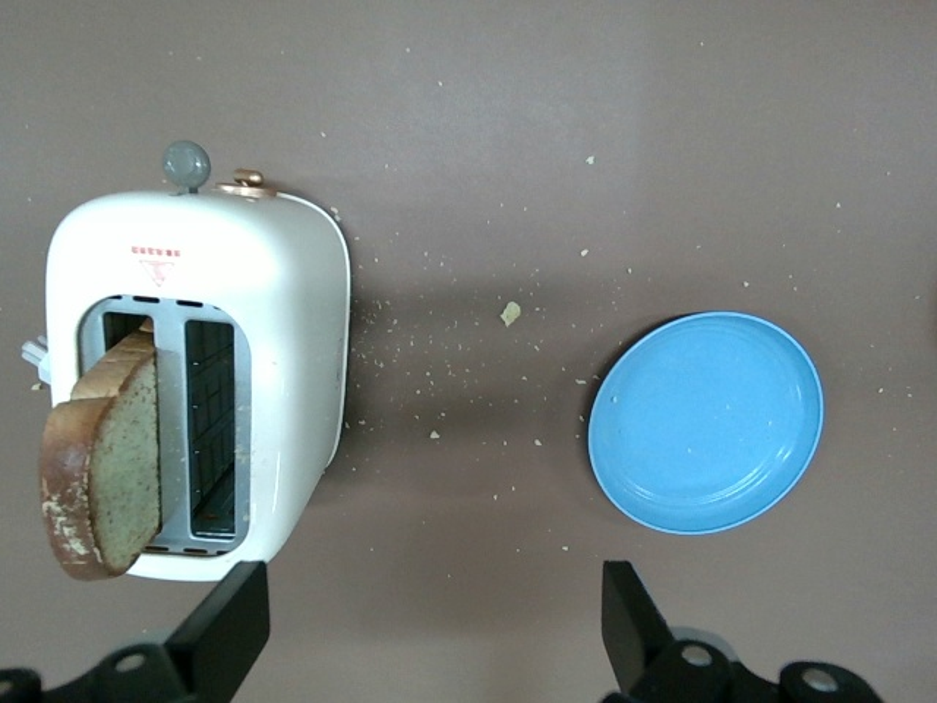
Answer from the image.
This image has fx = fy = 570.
**Question:** If the two vertical halves of the frame changed places, would the toaster be found to the left of the centre line?
**Answer:** No.

**Question:** Turning the picture 90 degrees anticlockwise into portrait, which half would hold the toaster, the top or bottom?
**Answer:** Bottom.

